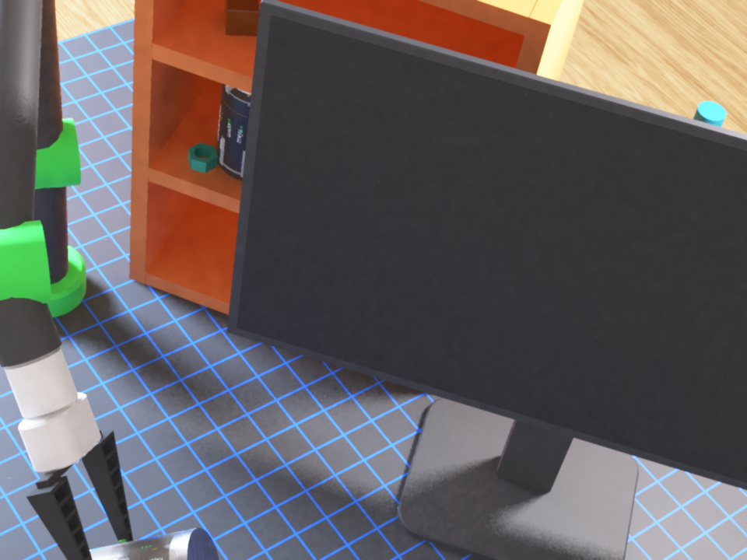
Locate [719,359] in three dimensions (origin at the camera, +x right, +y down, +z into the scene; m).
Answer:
(0.286, 0.066, 1.149)

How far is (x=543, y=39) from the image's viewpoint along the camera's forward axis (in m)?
1.08

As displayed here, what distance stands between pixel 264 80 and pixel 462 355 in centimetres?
32.0

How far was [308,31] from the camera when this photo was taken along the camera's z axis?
101.8cm

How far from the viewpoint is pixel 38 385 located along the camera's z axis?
1.03 meters

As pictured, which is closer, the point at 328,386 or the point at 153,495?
the point at 153,495

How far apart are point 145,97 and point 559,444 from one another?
501 mm

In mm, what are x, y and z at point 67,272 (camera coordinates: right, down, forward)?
(-313, -8, 1417)

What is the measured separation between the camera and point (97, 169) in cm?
156.9

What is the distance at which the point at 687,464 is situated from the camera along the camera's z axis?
1255mm

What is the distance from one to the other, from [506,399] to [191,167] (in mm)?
379

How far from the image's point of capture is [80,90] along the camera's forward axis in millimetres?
1652

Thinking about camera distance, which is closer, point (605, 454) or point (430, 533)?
point (430, 533)

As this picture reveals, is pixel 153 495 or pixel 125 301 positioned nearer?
pixel 153 495

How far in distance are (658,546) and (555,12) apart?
54.9 cm

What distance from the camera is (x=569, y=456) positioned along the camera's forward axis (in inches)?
54.55

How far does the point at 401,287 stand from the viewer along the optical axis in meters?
1.19

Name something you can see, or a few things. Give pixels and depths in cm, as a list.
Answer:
- nut [202, 152]: 135.8 cm
